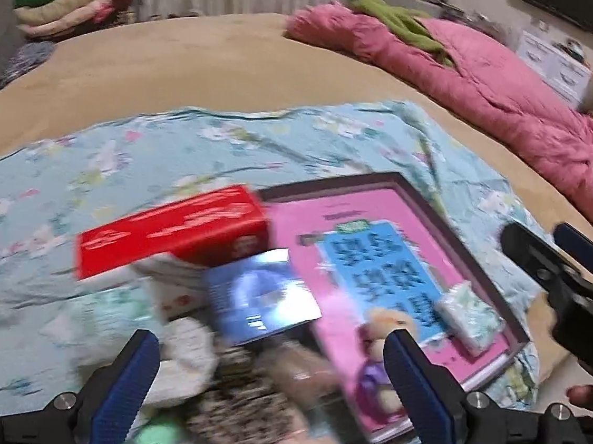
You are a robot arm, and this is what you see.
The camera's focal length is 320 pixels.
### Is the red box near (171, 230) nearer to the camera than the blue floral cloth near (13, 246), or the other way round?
Looking at the blue floral cloth near (13, 246) and the red box near (171, 230), what sits nearer the lens is the red box.

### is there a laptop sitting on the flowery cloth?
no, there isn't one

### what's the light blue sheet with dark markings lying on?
it's lying on the pink surface with the dark border.

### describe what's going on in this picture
a bunch of mixed items, including a red box, a shiny blue package and some wrapped things, are piled on a light blue floral cloth. next to them is a pink board or tray with a dark rim, holding a light blue sheet and a few small items. dark gripper parts show at the bottom and right, and there's a tan surface with a pink blanket farther back.

